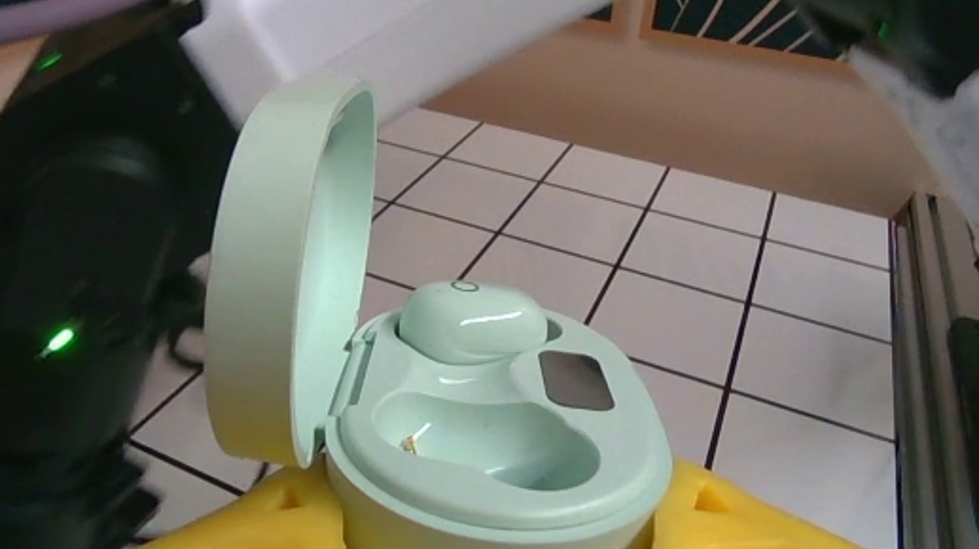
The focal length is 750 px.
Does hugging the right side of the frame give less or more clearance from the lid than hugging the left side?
more
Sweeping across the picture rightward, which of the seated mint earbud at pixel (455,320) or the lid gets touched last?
the seated mint earbud
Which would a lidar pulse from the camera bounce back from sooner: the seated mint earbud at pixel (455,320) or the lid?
the lid
